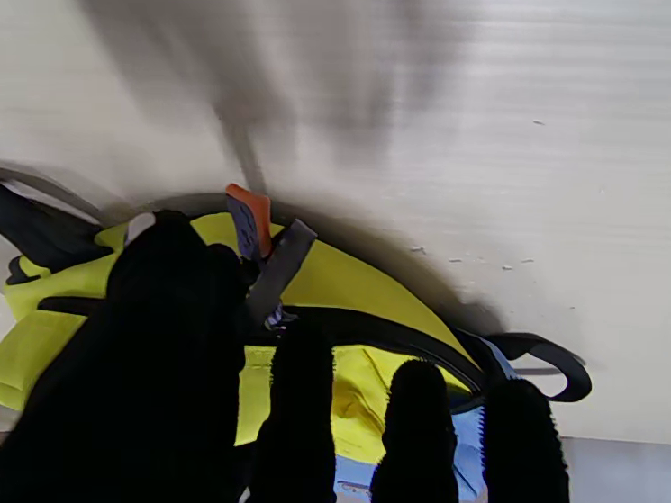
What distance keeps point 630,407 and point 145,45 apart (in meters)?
0.546

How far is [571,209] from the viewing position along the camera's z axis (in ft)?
0.717

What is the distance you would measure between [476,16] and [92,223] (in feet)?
0.660

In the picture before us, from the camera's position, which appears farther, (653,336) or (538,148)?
(653,336)

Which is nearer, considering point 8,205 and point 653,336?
point 8,205

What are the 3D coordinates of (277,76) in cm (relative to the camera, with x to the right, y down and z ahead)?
(-1.9, -5.7, 16.1)

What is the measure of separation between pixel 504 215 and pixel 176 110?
146 millimetres

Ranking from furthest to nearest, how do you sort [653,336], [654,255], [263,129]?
[653,336]
[654,255]
[263,129]

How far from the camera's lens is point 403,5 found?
0.450 ft

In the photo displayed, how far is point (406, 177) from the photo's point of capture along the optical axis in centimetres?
20.5

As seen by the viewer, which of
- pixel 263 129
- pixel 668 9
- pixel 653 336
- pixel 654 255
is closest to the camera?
pixel 668 9

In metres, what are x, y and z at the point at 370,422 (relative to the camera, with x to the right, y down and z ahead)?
(0.020, 0.103, 0.296)

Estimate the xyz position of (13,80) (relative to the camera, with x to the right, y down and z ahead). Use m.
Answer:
(-0.114, -0.061, 0.167)

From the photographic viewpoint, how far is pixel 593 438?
0.654 m

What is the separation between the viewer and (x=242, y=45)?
15.1 cm

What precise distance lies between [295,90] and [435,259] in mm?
133

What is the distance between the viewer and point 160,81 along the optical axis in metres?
0.165

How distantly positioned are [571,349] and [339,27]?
0.316m

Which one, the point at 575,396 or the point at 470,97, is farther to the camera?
the point at 575,396

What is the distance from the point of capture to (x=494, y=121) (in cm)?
17.4

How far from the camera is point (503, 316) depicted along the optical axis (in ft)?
1.069

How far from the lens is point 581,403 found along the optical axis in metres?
0.506

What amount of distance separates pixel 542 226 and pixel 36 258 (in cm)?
24.4
